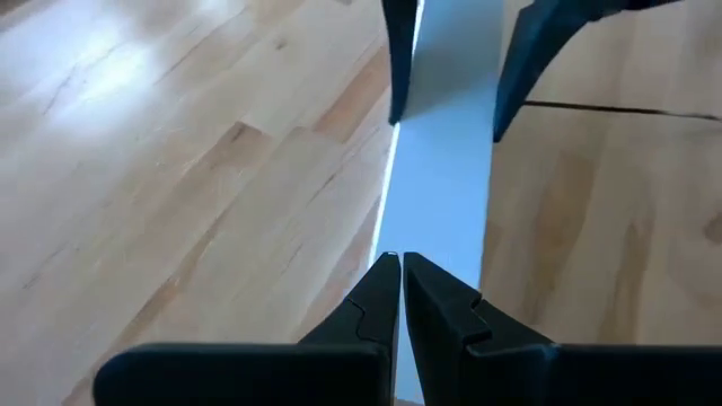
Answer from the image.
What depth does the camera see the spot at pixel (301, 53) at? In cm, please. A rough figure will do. Maybe 34 cm.
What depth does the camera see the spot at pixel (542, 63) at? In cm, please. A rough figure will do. Maybe 18 cm.
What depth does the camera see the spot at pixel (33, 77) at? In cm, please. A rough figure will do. Maybe 32 cm.
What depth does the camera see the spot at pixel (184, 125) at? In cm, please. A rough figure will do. Maybe 30 cm.
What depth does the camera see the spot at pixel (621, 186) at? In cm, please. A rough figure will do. Maybe 28 cm.
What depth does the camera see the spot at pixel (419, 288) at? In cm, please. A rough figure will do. Maybe 8 cm.
